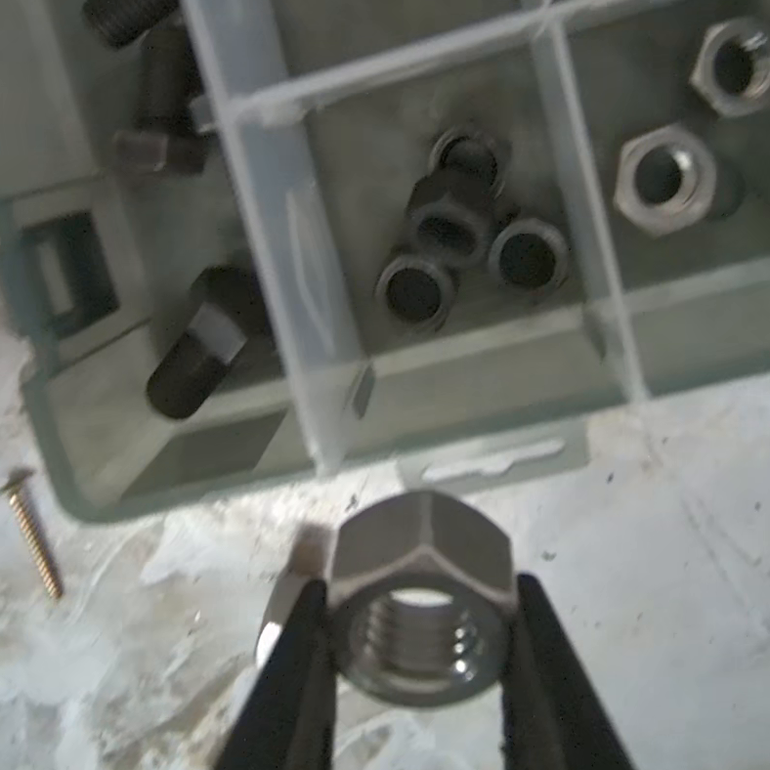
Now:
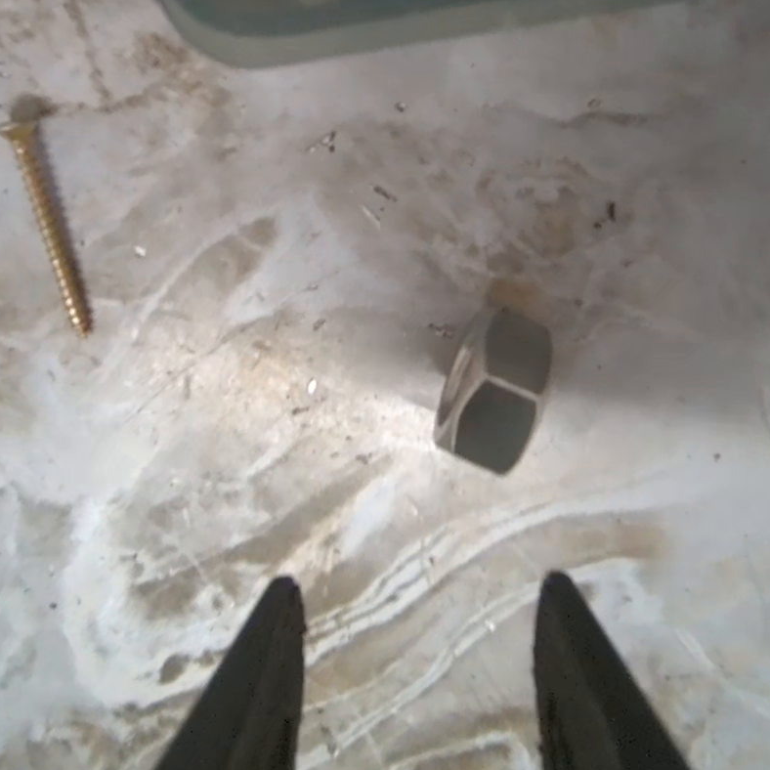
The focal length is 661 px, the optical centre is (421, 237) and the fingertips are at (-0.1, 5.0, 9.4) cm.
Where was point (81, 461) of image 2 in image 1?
[63, 676]
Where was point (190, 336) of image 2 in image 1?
[121, 593]
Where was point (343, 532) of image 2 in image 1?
[228, 707]
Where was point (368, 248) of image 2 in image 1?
[219, 534]
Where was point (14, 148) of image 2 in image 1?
[10, 495]
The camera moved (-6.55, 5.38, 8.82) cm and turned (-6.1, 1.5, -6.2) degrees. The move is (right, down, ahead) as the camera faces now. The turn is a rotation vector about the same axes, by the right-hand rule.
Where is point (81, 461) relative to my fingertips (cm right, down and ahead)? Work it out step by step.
In image 1: (63, 676)
Lens distortion: small, but non-square pixels can throw off triangulation
Depth ≈ 13.6 cm
Right of the camera ≈ -7.0 cm
Down from the camera ≈ 4.3 cm
Offset = (right, down, depth) - fingertips = (-7.0, 4.3, 13.6) - (-0.1, 5.0, 9.4) = (-6.9, -0.7, 4.2) cm
Would closing now pinch that exact spot? no
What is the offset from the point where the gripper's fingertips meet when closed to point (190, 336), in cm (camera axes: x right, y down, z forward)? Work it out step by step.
In image 1: (121, 593)
Lens distortion: small, but non-square pixels can throw off triangulation
Depth ≈ 12.7 cm
Right of the camera = (x - centre x) · depth / focal length = (190 - 421) · 12.7 / 661 = -4.4 cm
Down from the camera = (y - centre y) · depth / focal length = (336 - 237) · 12.7 / 661 = 1.9 cm
Offset = (right, down, depth) - fingertips = (-4.4, 1.9, 12.7) - (-0.1, 5.0, 9.4) = (-4.3, -3.1, 3.3) cm
Would closing now pinch that exact spot? no
